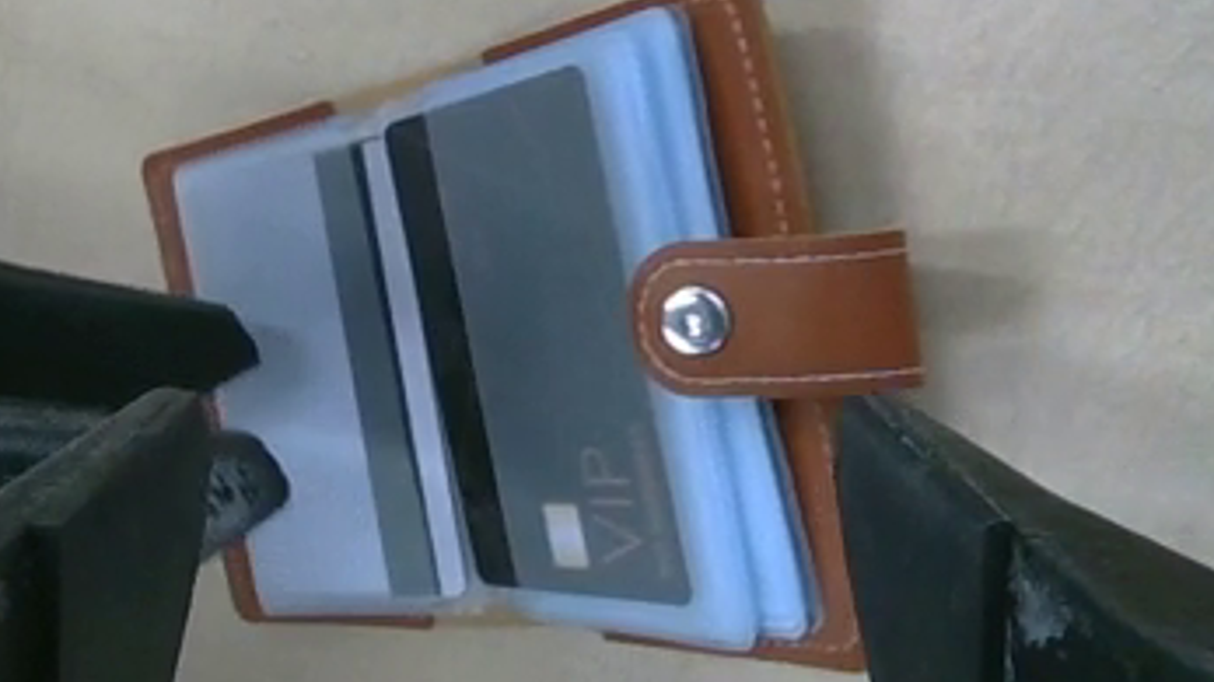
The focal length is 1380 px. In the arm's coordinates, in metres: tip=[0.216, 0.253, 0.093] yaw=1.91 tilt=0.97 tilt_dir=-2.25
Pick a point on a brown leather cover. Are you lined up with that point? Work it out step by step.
Brown leather cover: at (813, 306)
Spot straight below the gripper: (724, 361)
Error right in the picture ≈ 0.010 m
Error up in the picture ≈ 0.007 m
Picture right, in the arm's axes = (cos(yaw), sin(yaw)) = (cos(1.91), sin(1.91)) = (-0.333, 0.943)
Picture up, in the arm's axes = (-sin(yaw), cos(yaw)) = (-0.943, -0.333)
Move = error right · picture right + error up · picture up = 0.010 · (-0.333, 0.943) + 0.007 · (-0.943, -0.333) = (-0.010, 0.007) m
Target = tip + move = (0.216, 0.253) + (-0.010, 0.007) = (0.206, 0.260) m
Distance to move = √((-0.010)² + 0.007²) = 0.012 m
Lined up (within 0.02 m)? 0.012 < 0.02, so yes
